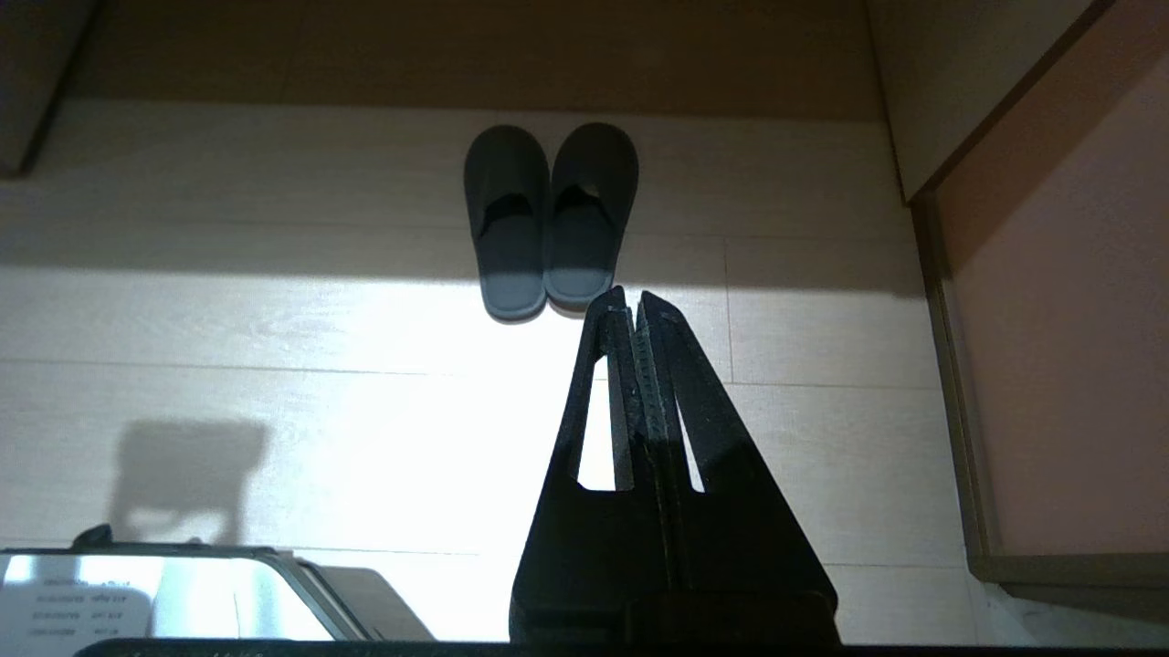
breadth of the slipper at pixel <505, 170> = 9.1 cm
